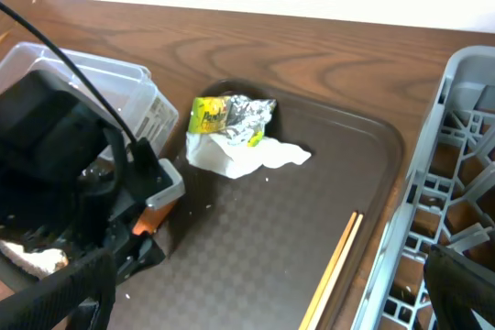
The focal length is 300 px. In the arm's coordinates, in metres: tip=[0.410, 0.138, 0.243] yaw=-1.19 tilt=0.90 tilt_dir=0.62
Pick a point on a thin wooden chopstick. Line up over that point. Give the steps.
Thin wooden chopstick: pixel (330, 266)
Spot straight below the gripper: (340, 292)
Gap right in the picture ~ -0.009 m
Gap up in the picture ~ 0.026 m
Picture right, in the arm's axes = (cos(yaw), sin(yaw)) = (cos(-1.19), sin(-1.19)) = (0.372, -0.928)
Picture up, in the arm's axes = (-sin(yaw), cos(yaw)) = (0.928, 0.372)
Move = gap right * picture right + gap up * picture up = -0.009 * (0.372, -0.928) + 0.026 * (0.928, 0.372) = (0.021, 0.018) m
New position = tip + move = (0.410, 0.138) + (0.021, 0.018) = (0.431, 0.156) m
Length of the move = sqrt(0.021**2 + 0.018**2) = 0.028 m
Lined up before the move (within 0.02 m)? 0.028 >= 0.02, so no
